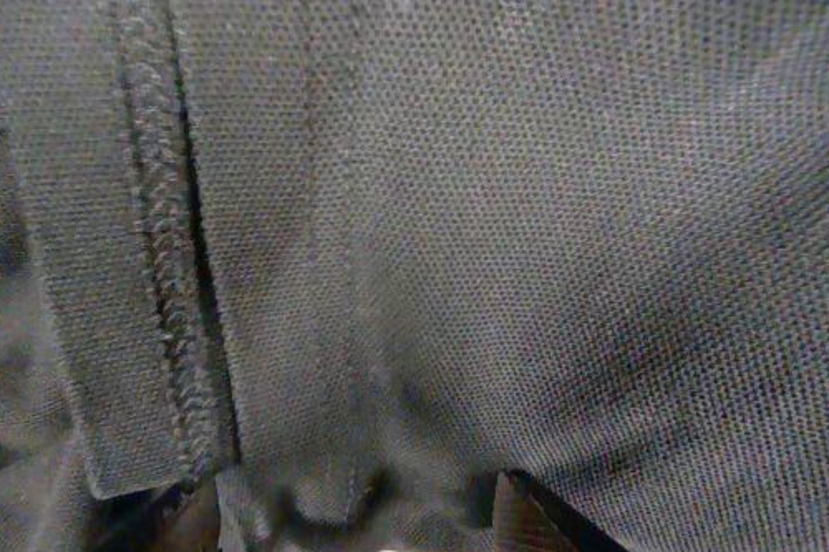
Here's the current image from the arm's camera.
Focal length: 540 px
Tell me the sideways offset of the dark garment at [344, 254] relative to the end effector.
left by 3 millimetres
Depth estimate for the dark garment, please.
70 millimetres
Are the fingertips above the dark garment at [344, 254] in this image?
no
